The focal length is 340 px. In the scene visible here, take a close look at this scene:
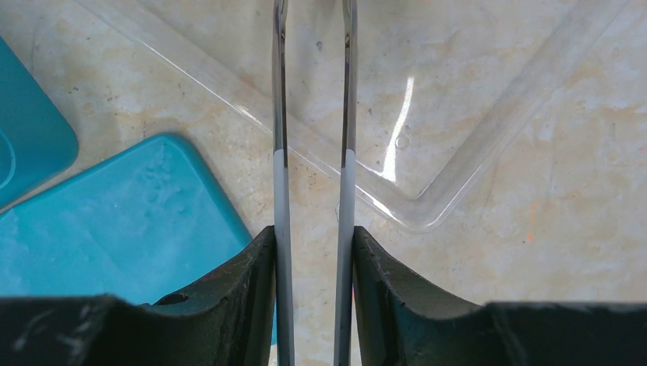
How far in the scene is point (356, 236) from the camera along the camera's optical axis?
0.13 meters

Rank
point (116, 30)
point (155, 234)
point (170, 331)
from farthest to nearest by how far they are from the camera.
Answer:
point (155, 234) > point (116, 30) > point (170, 331)

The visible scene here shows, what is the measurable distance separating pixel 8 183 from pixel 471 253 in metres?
0.31

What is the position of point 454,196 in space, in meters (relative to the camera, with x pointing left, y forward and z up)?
(-0.101, 0.257, -0.011)

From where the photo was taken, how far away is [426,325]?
0.146 feet

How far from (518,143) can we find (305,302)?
20.6 centimetres

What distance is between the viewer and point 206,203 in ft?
0.79

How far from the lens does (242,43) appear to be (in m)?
0.22

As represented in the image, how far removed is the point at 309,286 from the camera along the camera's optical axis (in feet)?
0.88

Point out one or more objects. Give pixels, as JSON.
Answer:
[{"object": "clear plastic tray", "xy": [431, 207]}]

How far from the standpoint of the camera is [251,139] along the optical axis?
0.785 ft

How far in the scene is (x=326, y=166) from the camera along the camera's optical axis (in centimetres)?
24.7

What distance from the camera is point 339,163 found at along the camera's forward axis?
247 millimetres

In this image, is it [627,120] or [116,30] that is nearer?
[116,30]

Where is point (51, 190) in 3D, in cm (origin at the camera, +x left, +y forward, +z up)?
(19.1, 23.5, -0.5)

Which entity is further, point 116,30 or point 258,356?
point 116,30

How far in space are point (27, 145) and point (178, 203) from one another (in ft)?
0.29

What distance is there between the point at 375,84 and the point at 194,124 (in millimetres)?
129
